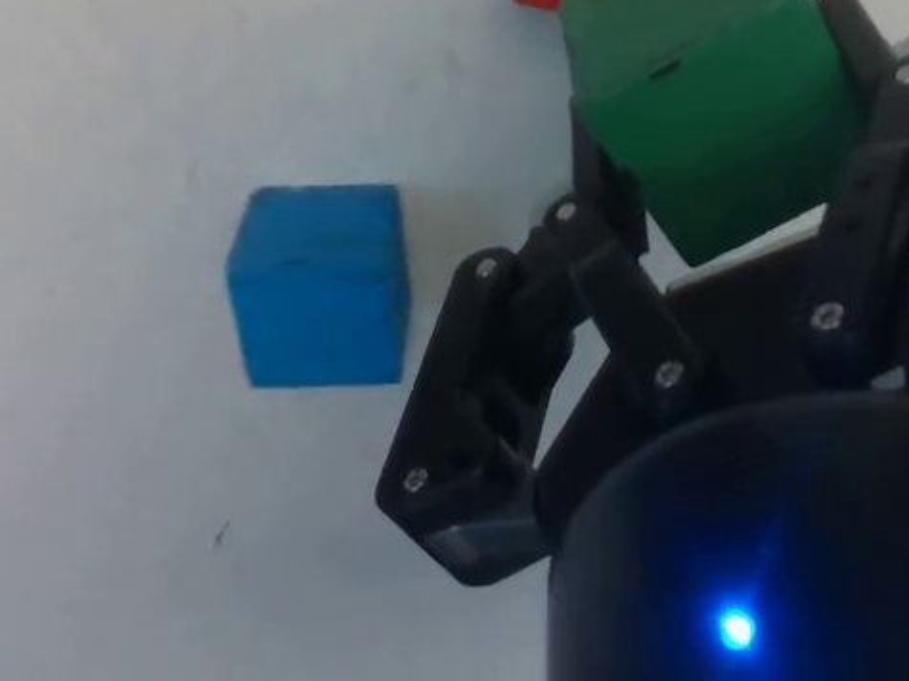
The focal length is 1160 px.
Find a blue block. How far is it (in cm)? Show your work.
Position in the image: (318, 274)
Edges: (315, 188), (321, 385)
Apparent size = sqrt((321 - 315)^2 + (385 - 188)^2) = 197 px
True size: about 6.6 cm
Depth = focal length * true size / apparent size = 1160 * 6.6 / 197 = 38.9 cm
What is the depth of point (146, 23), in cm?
36.5
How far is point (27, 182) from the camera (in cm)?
39.4
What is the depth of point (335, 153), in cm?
39.4
